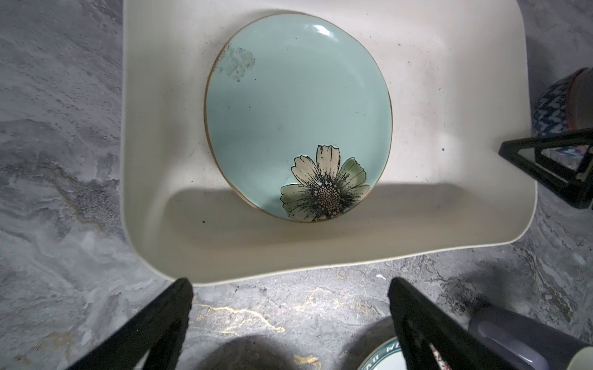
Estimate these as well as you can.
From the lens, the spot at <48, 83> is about 17.7cm away.
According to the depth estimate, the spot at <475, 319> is 27.4cm from the camera.
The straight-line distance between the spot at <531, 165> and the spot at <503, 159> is 3.0cm.
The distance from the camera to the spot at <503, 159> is 22.5cm.
